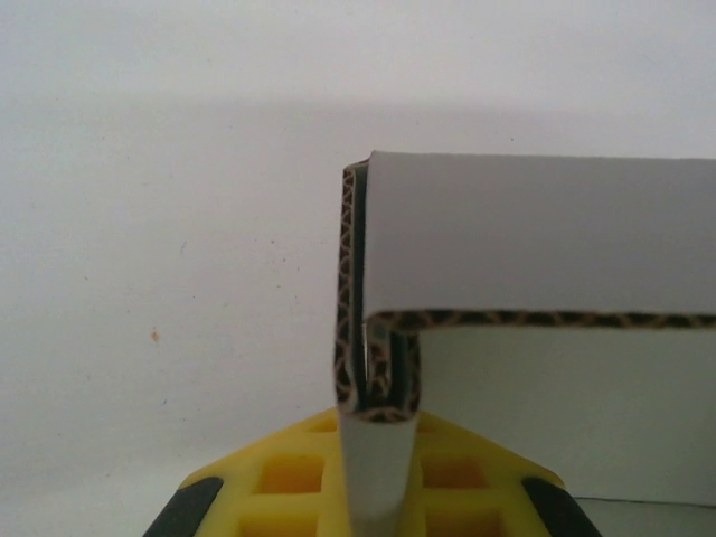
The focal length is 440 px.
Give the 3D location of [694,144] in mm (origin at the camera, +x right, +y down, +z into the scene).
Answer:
(251, -91, 321)

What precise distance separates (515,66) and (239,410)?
0.883 ft

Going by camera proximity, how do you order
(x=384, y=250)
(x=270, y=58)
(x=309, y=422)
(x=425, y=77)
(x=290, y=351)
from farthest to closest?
1. (x=425, y=77)
2. (x=270, y=58)
3. (x=290, y=351)
4. (x=309, y=422)
5. (x=384, y=250)

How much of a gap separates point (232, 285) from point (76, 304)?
55 mm

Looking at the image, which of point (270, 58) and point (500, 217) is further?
point (270, 58)

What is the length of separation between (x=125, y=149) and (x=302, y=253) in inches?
3.37

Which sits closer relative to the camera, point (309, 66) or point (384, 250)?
point (384, 250)

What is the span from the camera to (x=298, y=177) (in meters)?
0.203

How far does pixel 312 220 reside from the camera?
0.198m

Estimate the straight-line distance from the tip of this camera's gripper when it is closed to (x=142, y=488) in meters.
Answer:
0.094

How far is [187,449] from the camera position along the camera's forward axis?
0.150 meters

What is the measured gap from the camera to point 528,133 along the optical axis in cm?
26.6

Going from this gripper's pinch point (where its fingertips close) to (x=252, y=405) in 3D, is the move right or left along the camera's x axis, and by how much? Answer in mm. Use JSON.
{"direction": "left", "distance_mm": 40}

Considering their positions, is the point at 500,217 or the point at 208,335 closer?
the point at 500,217

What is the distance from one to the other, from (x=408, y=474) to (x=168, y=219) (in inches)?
5.85

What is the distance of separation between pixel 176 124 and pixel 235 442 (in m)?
0.137

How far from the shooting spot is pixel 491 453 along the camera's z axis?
0.229 feet

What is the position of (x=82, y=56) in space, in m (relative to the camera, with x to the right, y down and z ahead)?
(-0.121, -0.094, 0.192)

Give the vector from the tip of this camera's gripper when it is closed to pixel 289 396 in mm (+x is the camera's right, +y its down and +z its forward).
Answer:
(-27, 14, 73)

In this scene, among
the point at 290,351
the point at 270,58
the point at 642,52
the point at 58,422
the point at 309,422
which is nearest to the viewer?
the point at 309,422

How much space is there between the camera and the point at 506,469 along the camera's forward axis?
0.213 feet

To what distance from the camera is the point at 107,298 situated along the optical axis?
15.9 cm

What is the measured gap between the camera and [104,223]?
0.554 ft

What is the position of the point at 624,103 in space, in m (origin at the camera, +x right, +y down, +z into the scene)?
(0.194, -0.119, 0.312)

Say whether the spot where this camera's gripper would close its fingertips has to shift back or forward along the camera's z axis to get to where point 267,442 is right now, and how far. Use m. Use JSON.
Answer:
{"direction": "back", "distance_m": 0.018}

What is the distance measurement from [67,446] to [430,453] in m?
0.128

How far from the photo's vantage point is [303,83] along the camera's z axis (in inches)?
8.89
